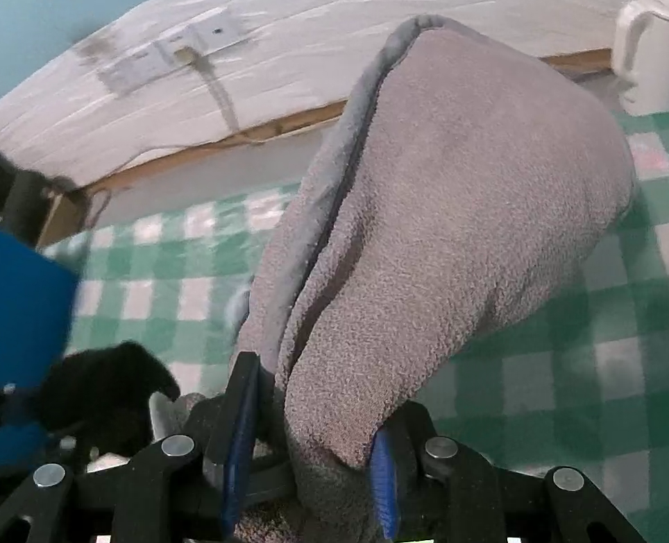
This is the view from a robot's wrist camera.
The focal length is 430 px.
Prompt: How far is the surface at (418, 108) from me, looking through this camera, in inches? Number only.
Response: 5.6

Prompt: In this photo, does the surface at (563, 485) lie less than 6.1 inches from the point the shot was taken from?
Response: yes

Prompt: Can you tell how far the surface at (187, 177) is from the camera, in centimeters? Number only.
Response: 99.6

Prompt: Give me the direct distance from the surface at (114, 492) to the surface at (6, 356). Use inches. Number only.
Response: 13.0

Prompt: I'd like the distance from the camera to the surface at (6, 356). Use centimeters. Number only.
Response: 28.9

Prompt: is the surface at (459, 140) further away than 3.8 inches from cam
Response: yes

